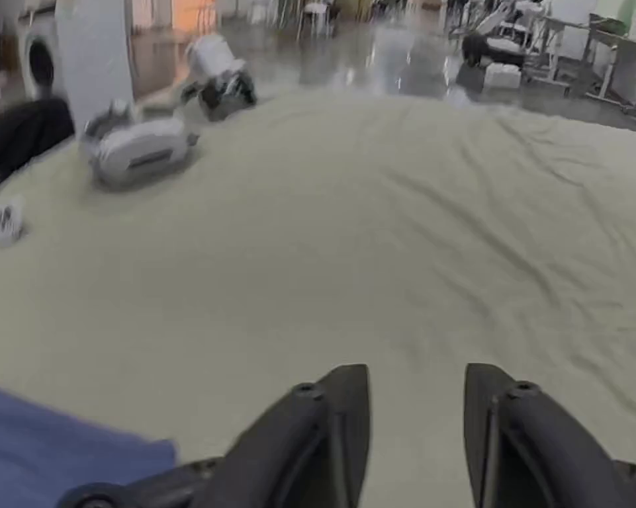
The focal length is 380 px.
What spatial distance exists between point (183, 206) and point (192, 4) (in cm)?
716.6

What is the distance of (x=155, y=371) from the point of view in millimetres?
327

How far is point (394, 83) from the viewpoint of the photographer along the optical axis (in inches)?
117.26

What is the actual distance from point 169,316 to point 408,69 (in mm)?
3710

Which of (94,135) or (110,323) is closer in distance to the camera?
(110,323)

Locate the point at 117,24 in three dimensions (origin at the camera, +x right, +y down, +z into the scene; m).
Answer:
(-1.407, -1.378, 1.959)

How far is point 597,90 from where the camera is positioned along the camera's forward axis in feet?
9.811

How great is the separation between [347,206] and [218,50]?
610 mm

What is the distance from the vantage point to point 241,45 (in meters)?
4.401

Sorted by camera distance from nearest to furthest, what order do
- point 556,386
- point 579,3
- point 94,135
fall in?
1. point 556,386
2. point 94,135
3. point 579,3

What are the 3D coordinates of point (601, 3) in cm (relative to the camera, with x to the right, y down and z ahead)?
(294.0, -272.3, 258.0)

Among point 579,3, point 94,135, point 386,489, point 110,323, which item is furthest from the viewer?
point 579,3

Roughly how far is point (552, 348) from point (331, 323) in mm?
219

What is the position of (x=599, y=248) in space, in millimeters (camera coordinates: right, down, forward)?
(381, 2, 414)

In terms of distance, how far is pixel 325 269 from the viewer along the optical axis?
1.387ft

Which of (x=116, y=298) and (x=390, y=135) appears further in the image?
(x=390, y=135)

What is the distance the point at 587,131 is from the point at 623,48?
11.661ft

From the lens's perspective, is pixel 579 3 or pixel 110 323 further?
pixel 579 3

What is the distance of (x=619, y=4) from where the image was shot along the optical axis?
2236 millimetres

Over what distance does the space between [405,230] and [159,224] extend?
334mm

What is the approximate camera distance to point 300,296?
39.5cm

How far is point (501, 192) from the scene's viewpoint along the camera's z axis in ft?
1.756

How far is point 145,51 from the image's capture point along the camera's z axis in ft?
14.719
